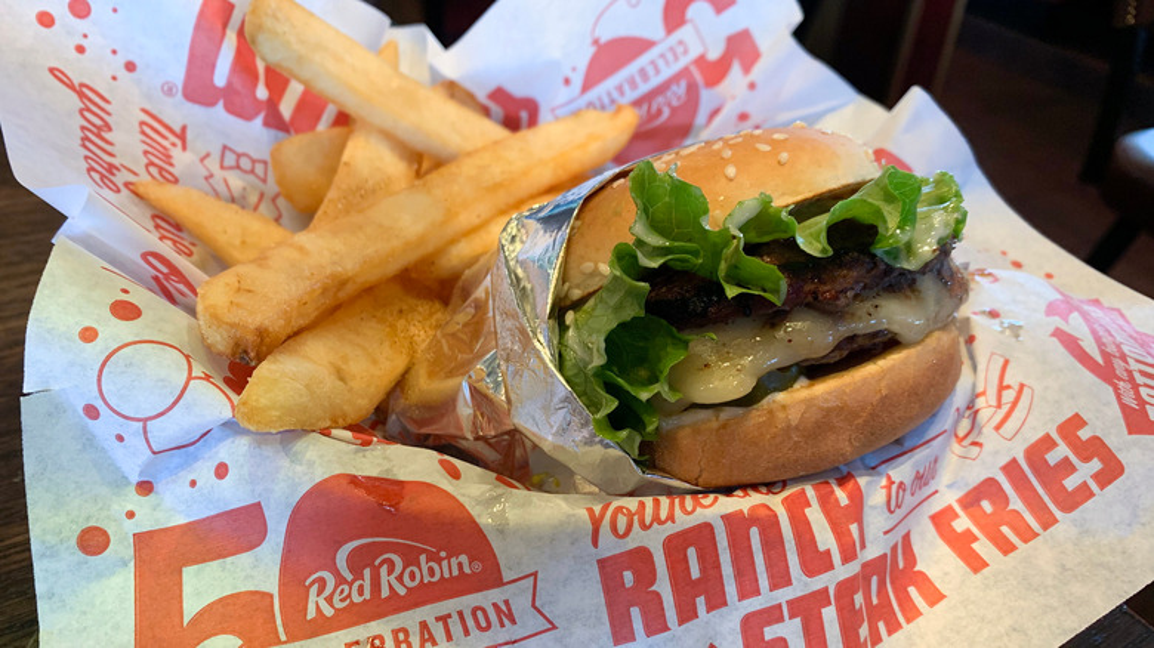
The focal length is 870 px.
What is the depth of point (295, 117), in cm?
29.1
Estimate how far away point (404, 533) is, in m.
0.194
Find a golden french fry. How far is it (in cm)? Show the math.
Location: (395, 231)
Edge pixels: (203, 332), (632, 110)
Span in pixels = √((632 − 203)² + (332 − 110)²) = 483 px
Real span ≈ 12.5 cm
Distance = focal length × real span / span in pixels = 870 × 12.5 / 483 = 22.5 cm
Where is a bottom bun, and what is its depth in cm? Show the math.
Location: (812, 419)
Edge pixels: (659, 469), (960, 369)
Span in pixels = √((960 − 659)² + (469 − 369)²) = 317 px
Real span ≈ 7.5 cm
Distance = focal length × real span / span in pixels = 870 × 7.5 / 317 = 20.6 cm
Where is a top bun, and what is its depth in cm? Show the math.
Location: (724, 188)
Edge pixels: (567, 244), (854, 141)
Span in pixels = √((854 − 567)² + (244 − 141)²) = 305 px
Real span ≈ 7.3 cm
Distance = focal length × real span / span in pixels = 870 × 7.3 / 305 = 20.8 cm
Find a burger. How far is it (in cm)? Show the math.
Location: (761, 306)
Edge pixels: (559, 345), (959, 271)
Span in pixels = √((959 − 559)² + (345 − 271)²) = 407 px
Real span ≈ 9.4 cm
Distance = focal length × real span / span in pixels = 870 × 9.4 / 407 = 20.1 cm
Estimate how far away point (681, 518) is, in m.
0.195
